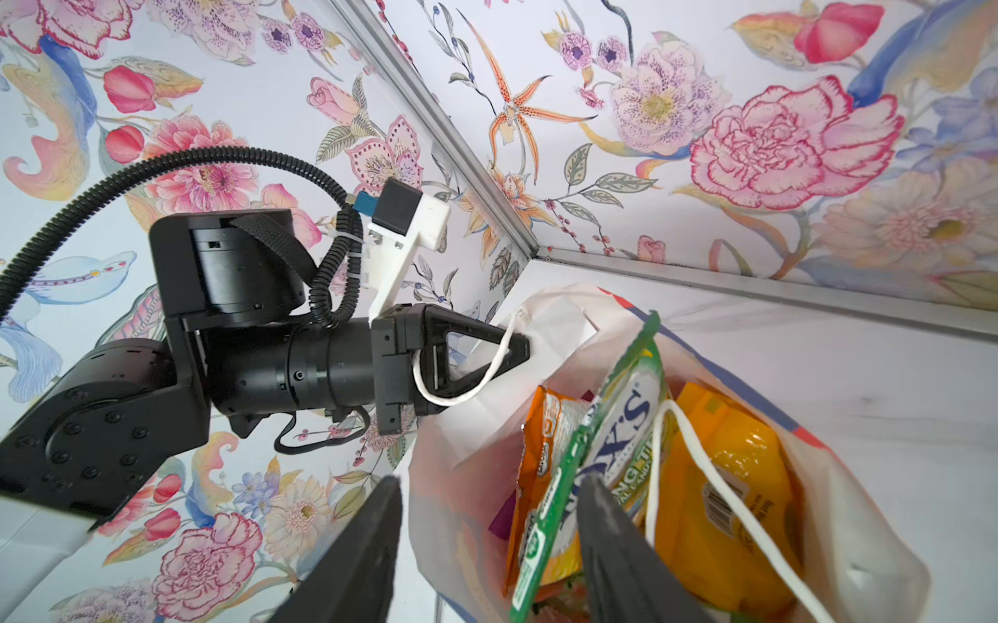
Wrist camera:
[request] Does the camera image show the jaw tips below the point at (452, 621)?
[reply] no
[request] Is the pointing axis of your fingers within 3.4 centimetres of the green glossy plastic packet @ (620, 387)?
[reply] no
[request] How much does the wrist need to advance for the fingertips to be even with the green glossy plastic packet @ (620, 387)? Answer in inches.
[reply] 2.6
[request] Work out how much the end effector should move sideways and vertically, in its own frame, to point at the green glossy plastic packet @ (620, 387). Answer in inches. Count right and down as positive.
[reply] (2.6, 0.9)
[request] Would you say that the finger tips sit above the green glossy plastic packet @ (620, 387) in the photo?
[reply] no
